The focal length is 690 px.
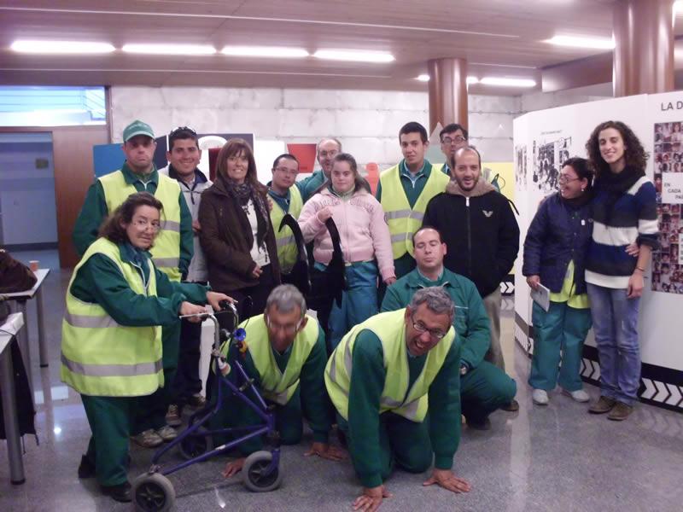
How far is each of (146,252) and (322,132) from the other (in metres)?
9.13

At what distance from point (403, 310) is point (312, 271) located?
1.11m

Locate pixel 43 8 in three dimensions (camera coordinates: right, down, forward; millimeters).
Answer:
(-2556, -2118, 5883)

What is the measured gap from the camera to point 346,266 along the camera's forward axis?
384cm

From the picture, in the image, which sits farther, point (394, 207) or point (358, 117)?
point (358, 117)

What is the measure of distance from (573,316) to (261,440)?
1.98m

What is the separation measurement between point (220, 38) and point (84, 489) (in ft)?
18.1

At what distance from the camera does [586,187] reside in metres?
3.90

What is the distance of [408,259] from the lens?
4.05 meters

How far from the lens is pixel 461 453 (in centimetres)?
330

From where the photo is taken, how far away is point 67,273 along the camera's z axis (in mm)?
10406

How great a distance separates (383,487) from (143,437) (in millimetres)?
1353

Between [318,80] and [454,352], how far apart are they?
8.51 meters

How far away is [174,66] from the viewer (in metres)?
8.95

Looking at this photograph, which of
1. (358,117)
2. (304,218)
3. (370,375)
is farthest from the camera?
(358,117)

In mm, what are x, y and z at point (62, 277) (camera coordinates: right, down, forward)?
(-4025, 314, 9914)

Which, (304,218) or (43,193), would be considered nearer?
(304,218)

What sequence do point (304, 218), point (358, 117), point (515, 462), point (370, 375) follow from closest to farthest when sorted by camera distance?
1. point (370, 375)
2. point (515, 462)
3. point (304, 218)
4. point (358, 117)

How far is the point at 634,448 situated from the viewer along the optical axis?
10.9 feet

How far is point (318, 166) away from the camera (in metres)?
4.87

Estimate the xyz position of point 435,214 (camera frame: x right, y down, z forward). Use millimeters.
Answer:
(519, -228, 3779)

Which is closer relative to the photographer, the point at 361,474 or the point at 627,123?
the point at 361,474

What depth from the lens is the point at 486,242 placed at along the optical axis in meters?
3.73
